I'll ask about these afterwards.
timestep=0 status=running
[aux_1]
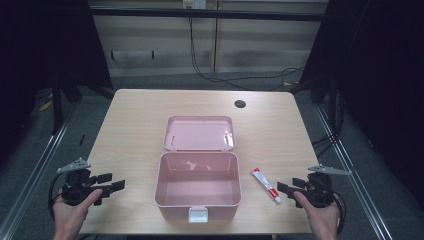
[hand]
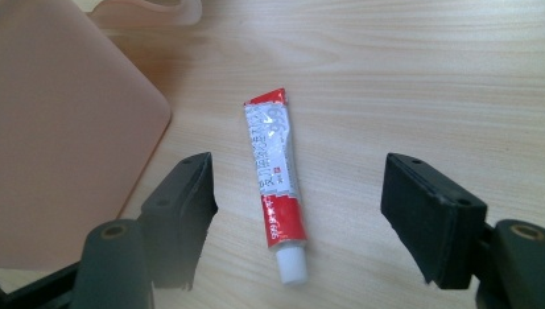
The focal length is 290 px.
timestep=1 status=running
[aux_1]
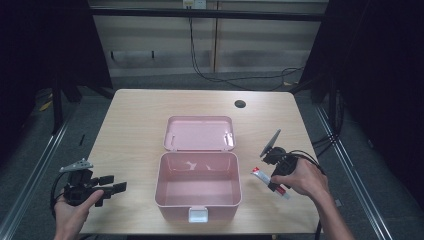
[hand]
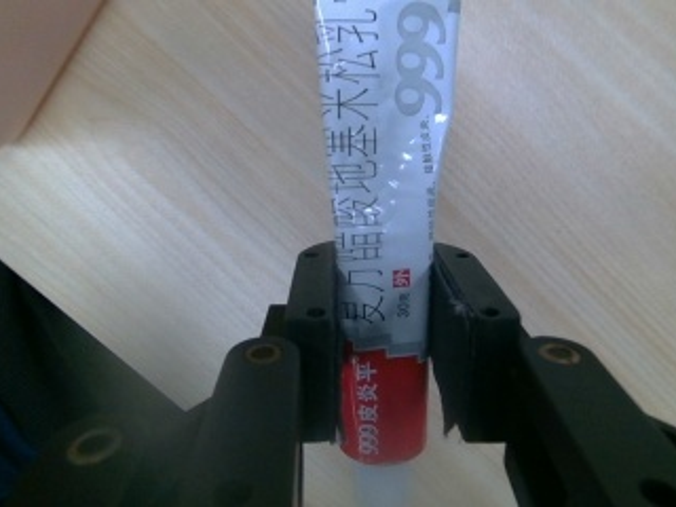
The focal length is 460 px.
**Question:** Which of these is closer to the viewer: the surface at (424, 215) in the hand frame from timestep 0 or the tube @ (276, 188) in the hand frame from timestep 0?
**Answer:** I'd say the surface at (424, 215) in the hand frame from timestep 0.

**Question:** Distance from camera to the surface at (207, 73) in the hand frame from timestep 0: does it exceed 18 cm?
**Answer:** Yes.

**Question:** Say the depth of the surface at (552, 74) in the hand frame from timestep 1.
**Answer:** Roughly 13.7 cm from the viewpoint.

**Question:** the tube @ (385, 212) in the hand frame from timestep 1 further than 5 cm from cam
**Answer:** Yes.

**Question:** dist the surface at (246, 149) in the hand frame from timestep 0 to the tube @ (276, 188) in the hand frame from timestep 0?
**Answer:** Roughly 5.1 cm.

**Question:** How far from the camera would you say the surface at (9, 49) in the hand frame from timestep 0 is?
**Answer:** Close to 13.6 cm.

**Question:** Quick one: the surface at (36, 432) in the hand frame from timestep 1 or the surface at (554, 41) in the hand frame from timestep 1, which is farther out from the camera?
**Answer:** The farther one is the surface at (36, 432) in the hand frame from timestep 1.

